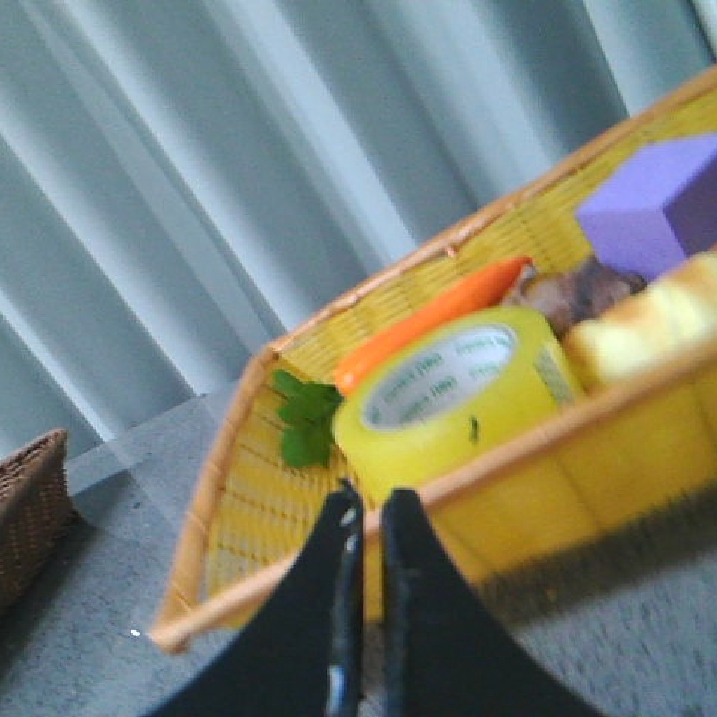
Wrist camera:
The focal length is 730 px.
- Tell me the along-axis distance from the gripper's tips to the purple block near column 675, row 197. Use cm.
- 24.4 cm.
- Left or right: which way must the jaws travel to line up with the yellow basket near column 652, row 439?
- Right.
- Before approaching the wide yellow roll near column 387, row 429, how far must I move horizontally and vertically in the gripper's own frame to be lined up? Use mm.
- 13 mm right; 75 mm down.
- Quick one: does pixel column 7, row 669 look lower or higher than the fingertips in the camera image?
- Lower.
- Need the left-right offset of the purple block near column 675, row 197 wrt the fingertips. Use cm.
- 14.9 cm right.
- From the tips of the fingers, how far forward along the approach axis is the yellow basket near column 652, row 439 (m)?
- 0.104 m.
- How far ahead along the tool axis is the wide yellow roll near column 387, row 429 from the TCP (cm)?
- 18.3 cm.
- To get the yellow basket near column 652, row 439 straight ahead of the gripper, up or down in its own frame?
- Down.
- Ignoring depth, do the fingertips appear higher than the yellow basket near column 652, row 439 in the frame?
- No.
